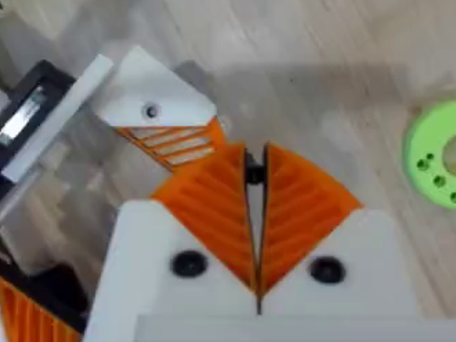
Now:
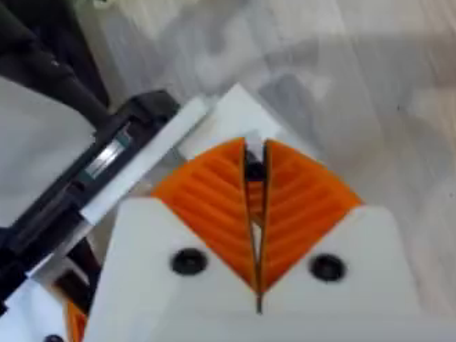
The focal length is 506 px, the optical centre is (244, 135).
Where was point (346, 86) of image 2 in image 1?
[241, 65]
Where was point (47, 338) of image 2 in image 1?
out of view
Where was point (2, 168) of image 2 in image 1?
out of view
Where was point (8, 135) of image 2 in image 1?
out of view
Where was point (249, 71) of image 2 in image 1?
hidden
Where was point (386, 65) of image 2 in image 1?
[274, 42]
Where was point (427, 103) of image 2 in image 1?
[314, 72]
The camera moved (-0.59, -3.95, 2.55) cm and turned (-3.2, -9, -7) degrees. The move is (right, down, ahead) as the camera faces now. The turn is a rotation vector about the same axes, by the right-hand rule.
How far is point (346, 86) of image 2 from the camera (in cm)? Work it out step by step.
Same point in image 1: (241, 65)
Lens distortion: small
Without the rotation = (241, 65) rotated by (3.2, 9, 7) degrees = (332, 40)
Shift in y = 40 − 86 = -46 px
Pixels from centre = 40 − 135 = -95 px
Depth = (focal length × move down − pixels from centre × move ahead) ÷ shift = (506 × (-3.95) − (-95) × 2.55) ÷ (-46) = (-1998.7 − (-242.25)) ÷ (-46) = -1756.45 ÷ (-46) = 38.2 cm
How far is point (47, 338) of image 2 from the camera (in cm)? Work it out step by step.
Same point in image 1: out of view, so can't triangulate
Depth ≈ 23.8 cm
